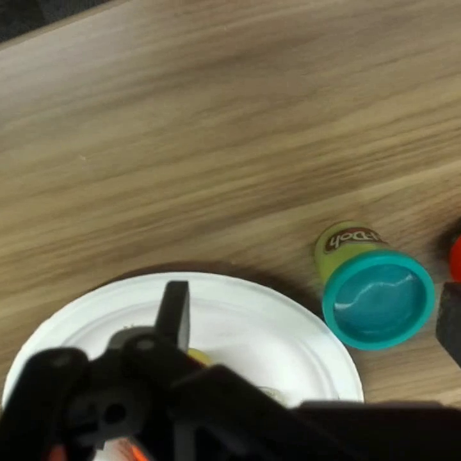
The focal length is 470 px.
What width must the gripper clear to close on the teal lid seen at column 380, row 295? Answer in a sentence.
Measured across, the teal lid seen at column 380, row 295 comes to 0.050 m.
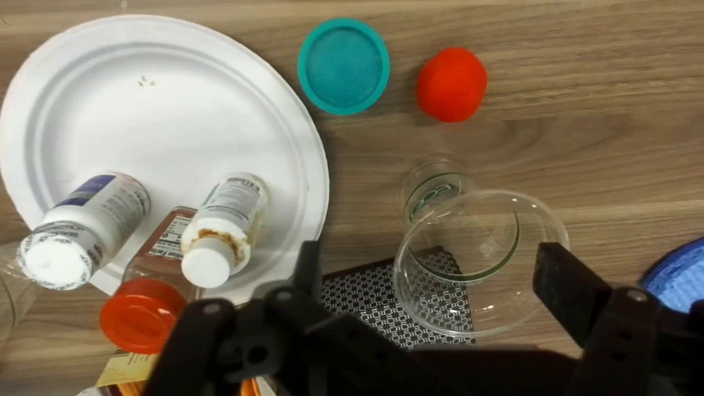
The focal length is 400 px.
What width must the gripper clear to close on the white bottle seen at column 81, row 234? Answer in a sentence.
Measured across, the white bottle seen at column 81, row 234 comes to 0.045 m.
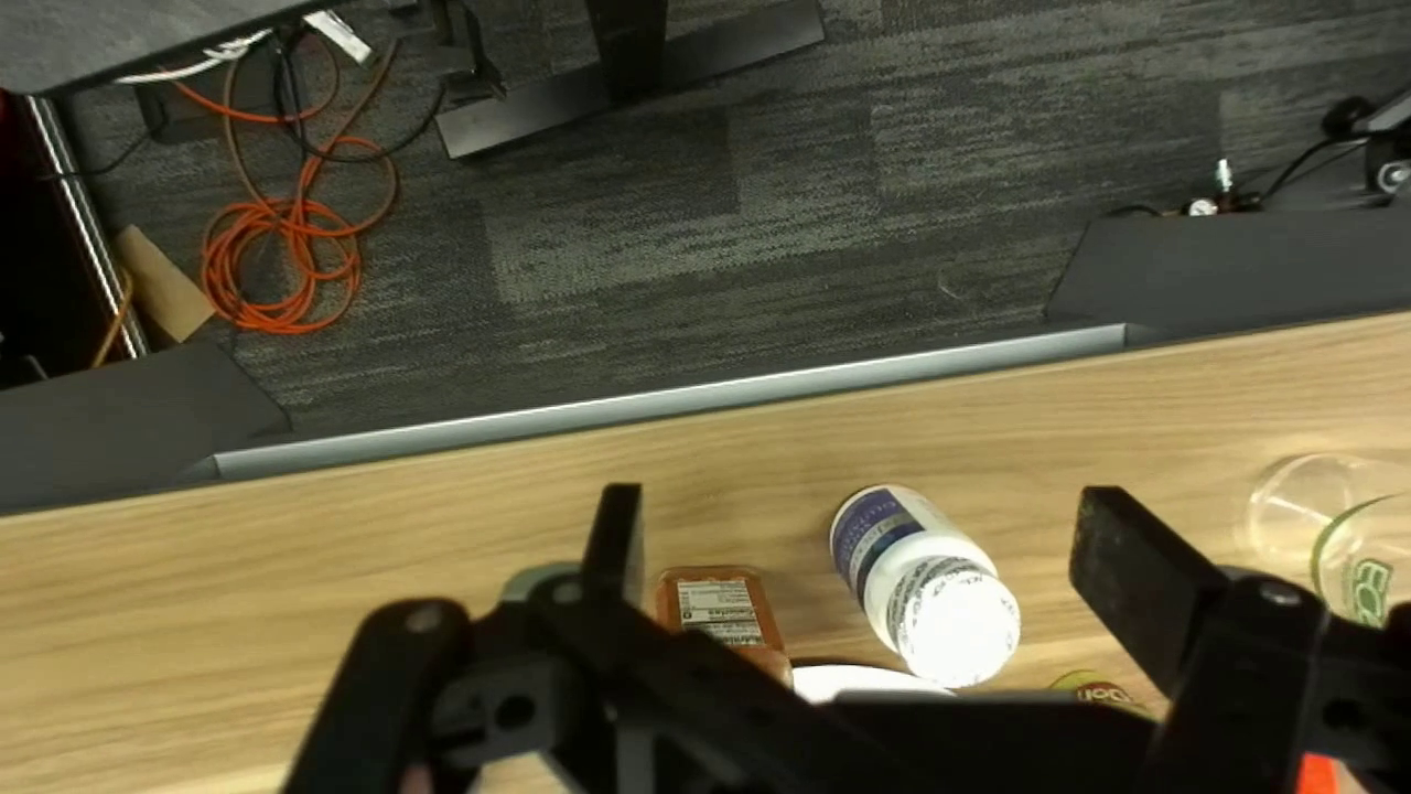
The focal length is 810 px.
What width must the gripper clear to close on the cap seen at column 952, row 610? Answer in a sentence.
Measured across, the cap seen at column 952, row 610 comes to 0.041 m.
